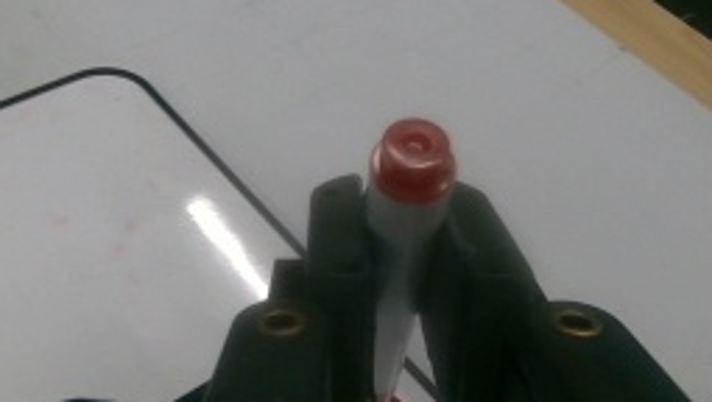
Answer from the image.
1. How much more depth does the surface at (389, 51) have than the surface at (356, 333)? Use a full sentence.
The depth of the surface at (389, 51) exceeds that of the surface at (356, 333) by 20.0 cm.
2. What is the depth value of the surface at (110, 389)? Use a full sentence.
The camera depth at the surface at (110, 389) is 16.1 cm.
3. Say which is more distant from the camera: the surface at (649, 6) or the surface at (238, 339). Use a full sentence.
Ranking the surface at (649, 6) and the surface at (238, 339) by depth, the farther comes out as the surface at (649, 6).
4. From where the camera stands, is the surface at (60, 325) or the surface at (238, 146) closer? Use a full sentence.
Out of the surface at (60, 325) and the surface at (238, 146), closest to the camera is the surface at (60, 325).
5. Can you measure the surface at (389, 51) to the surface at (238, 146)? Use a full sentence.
As the crow flies, the surface at (389, 51) to the surface at (238, 146) is 9.3 cm.
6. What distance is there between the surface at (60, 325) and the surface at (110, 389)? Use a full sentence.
Measured in 3D, the distance from the surface at (60, 325) to the surface at (110, 389) is 2.5 cm.
